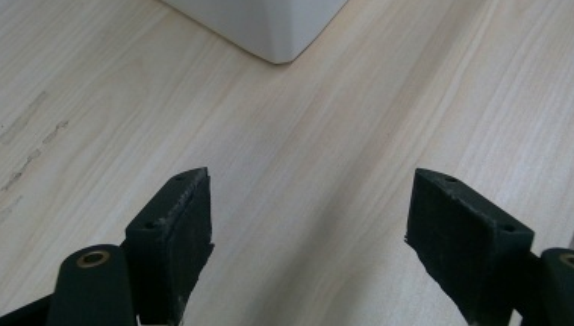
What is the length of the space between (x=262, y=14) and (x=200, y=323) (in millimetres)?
148

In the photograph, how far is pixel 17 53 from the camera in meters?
0.21

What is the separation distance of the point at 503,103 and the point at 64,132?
9.91 inches

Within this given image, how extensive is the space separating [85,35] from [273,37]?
135 mm

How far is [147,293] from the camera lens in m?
0.07

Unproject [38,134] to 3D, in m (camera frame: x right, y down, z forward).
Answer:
(-0.148, -0.017, 0.192)

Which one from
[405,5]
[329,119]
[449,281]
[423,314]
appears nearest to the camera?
[449,281]

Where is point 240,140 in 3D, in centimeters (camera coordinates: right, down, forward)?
(-2.6, -1.3, 18.3)

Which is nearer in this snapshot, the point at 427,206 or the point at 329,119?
the point at 427,206

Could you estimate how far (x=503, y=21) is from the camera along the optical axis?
200mm

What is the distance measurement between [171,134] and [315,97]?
85 mm

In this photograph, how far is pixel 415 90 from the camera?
7.38 inches

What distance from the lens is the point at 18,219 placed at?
17.6 centimetres

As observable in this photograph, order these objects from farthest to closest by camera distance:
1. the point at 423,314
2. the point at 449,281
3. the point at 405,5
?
1. the point at 405,5
2. the point at 423,314
3. the point at 449,281

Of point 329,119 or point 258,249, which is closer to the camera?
point 258,249

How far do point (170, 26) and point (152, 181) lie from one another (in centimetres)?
10.3

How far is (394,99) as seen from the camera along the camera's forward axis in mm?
186

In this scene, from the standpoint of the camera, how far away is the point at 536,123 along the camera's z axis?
0.585ft

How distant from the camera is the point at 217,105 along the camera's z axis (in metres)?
0.19

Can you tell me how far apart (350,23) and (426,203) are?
0.482 feet

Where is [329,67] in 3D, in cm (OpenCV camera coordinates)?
(2.5, -5.6, 19.5)

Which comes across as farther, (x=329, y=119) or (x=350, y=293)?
(x=329, y=119)

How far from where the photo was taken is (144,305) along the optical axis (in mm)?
70
